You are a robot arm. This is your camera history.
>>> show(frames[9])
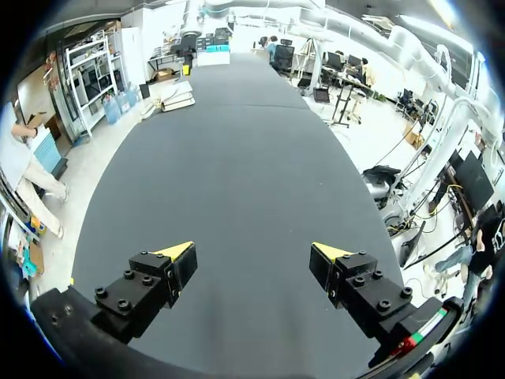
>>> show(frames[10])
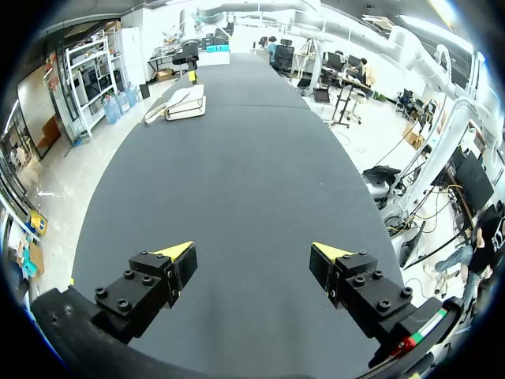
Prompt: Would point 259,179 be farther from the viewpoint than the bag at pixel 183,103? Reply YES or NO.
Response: NO

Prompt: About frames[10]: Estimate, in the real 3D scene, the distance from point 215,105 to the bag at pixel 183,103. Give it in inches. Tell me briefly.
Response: I'd say 5.2 inches.

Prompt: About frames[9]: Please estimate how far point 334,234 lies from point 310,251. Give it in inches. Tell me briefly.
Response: That's roughly 2.3 inches.

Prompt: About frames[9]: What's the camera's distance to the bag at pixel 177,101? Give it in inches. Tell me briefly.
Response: Estimated at 21.1 inches.

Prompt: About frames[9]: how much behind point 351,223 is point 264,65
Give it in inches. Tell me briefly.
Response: Point 264,65 is 38.8 inches farther back.

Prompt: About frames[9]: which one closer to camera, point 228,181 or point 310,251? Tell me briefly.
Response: Point 310,251 is closer to the camera.

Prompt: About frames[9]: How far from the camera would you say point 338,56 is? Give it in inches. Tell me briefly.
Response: 68.4 inches, roughly.

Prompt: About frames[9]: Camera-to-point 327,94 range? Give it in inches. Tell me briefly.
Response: The camera is 69.4 inches from point 327,94.

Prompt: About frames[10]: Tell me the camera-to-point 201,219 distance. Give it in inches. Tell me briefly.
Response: About 10.9 inches from the camera.

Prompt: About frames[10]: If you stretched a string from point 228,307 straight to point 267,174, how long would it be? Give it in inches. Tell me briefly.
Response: About 10.3 inches.

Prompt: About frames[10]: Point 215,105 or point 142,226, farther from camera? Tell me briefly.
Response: I'd go with point 215,105.

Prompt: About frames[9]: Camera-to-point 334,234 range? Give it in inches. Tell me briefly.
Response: The camera is 10.6 inches from point 334,234.

